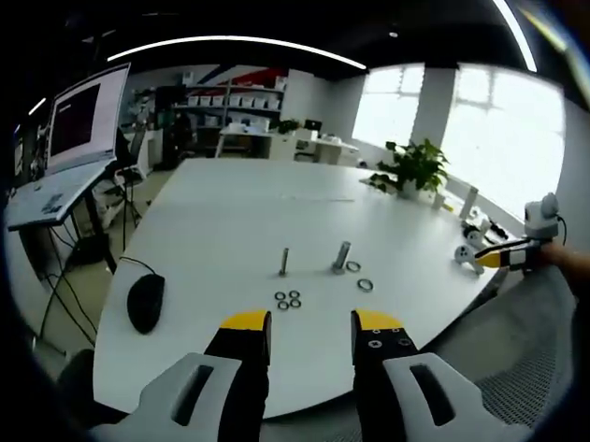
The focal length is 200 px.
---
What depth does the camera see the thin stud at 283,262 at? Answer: about 34.6 centimetres
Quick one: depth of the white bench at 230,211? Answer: about 54.4 centimetres
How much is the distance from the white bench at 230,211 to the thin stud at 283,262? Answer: about 27.6 centimetres
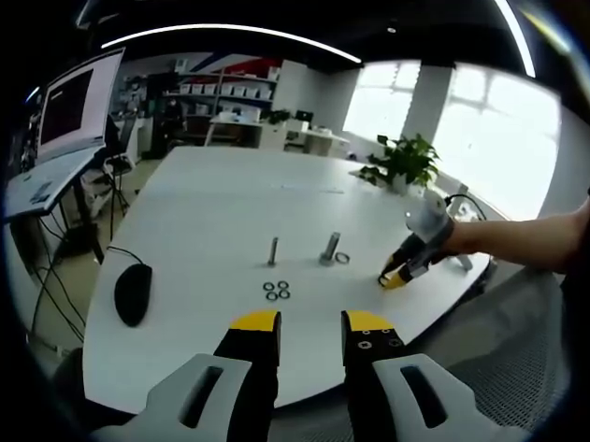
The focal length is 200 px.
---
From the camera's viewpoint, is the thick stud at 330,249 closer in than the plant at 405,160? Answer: yes
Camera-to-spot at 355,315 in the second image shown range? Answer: about 9.8 centimetres
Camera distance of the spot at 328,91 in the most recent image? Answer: about 465.3 centimetres
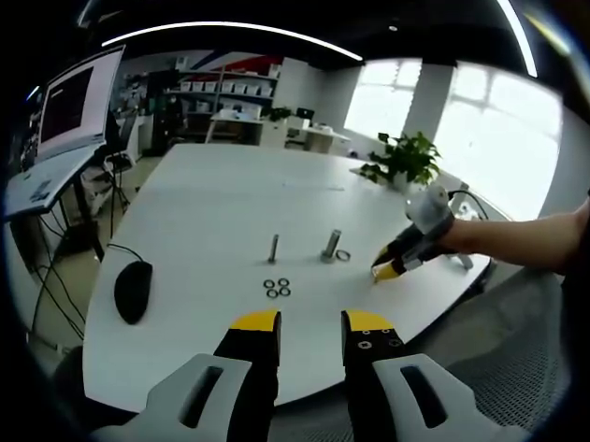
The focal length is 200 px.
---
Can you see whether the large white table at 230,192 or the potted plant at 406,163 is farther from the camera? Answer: the potted plant
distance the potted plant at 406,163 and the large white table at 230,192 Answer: about 85.7 centimetres
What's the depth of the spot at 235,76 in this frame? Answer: about 414.1 centimetres
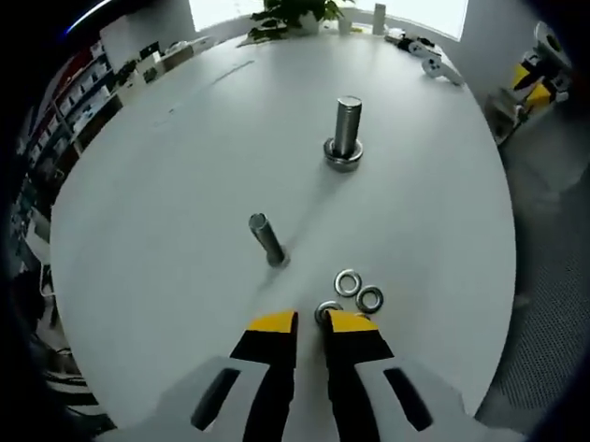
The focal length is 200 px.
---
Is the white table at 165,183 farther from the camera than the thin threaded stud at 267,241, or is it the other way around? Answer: the white table
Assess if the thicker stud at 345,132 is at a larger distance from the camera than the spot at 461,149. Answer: no
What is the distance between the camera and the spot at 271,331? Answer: about 8.3 centimetres
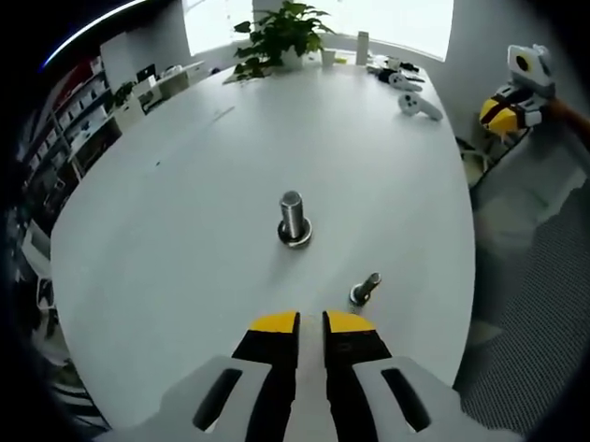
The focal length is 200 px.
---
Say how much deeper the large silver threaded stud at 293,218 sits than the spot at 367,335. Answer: about 10.3 centimetres
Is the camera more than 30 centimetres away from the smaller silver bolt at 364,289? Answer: no
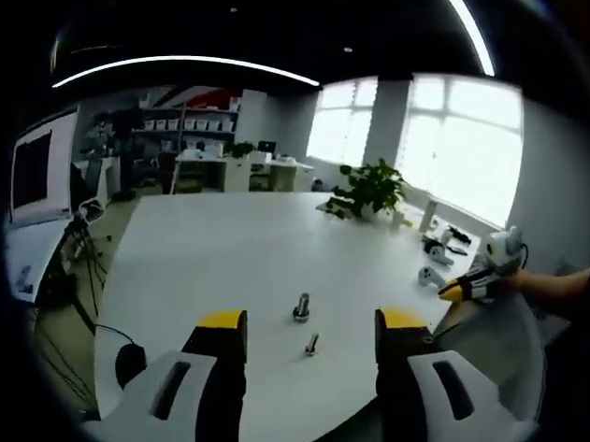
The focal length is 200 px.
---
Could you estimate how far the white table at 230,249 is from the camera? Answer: about 59.8 centimetres
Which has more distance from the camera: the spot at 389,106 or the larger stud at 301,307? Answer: the spot at 389,106
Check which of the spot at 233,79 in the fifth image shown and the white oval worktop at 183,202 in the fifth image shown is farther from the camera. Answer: the spot at 233,79 in the fifth image shown
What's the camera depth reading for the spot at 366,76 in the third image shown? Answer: about 332.5 centimetres
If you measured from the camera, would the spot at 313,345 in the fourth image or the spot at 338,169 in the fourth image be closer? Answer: the spot at 313,345 in the fourth image
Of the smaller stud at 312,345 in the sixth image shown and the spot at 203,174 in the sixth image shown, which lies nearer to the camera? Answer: the smaller stud at 312,345 in the sixth image shown
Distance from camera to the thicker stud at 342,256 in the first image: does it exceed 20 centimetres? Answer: yes
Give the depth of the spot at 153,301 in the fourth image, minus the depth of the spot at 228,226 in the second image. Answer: -29.6 centimetres
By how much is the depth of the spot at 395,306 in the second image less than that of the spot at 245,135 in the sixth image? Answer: 486.3 centimetres
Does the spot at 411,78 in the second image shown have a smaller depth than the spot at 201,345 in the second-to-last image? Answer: no
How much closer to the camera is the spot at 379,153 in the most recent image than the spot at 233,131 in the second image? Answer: 174.9 centimetres
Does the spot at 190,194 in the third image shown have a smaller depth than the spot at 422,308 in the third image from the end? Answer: no
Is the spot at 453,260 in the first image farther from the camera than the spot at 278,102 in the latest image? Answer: no
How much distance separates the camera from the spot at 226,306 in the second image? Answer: about 26.1 centimetres
